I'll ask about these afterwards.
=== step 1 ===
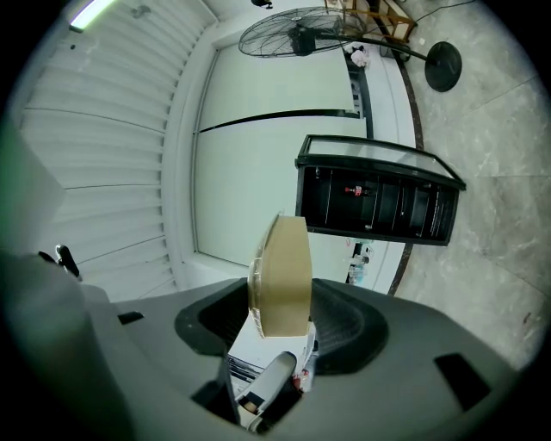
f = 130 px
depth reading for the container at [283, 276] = 0.10 m.
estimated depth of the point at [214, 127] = 1.44 m.
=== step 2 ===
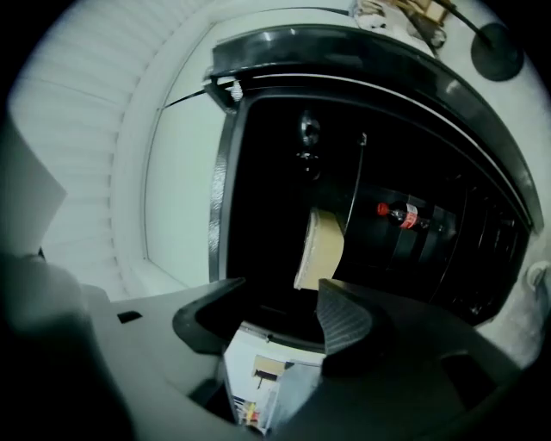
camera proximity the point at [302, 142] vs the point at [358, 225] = The point at [302, 142].
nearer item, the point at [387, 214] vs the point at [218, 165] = The point at [218, 165].
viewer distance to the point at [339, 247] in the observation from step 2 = 0.16 m.
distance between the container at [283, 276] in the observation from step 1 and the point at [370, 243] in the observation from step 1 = 1.29 m.
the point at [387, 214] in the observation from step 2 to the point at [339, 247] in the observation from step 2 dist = 0.21 m.
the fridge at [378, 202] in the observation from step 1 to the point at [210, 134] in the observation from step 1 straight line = 2.06 m.
